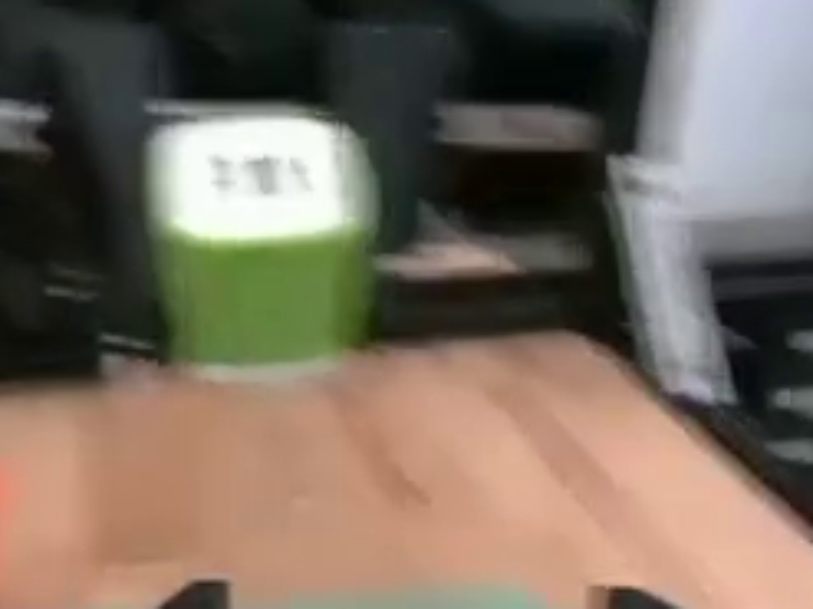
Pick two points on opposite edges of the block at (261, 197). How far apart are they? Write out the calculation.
True size ≈ 4.6 cm
Opposite edges: (261, 106), (261, 367)
Size in the image = 367 - 106 = 261 px
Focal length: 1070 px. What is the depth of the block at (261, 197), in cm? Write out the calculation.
Distance from the camera = focal length * true size / size in the image = 1070 * 4.6 / 261 = 18.9 cm
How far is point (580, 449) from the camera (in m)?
0.559
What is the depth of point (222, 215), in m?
0.177
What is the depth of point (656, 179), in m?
0.638
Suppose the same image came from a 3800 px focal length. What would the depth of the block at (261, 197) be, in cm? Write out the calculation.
Distance from the camera = focal length * true size / size in the image = 3800 * 4.6 / 261 = 67.0 cm
